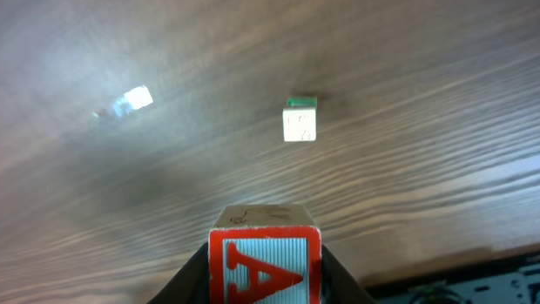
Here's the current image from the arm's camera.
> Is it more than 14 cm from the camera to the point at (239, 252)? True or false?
false
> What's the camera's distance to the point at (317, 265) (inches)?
About 3.0 in from the camera.
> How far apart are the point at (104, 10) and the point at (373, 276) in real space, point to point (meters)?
Best guess: 0.479 m.
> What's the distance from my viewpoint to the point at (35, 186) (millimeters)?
Depth: 428 mm.
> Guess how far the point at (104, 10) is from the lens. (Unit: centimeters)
Depth: 32.7 cm.
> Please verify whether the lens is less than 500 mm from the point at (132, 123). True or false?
true
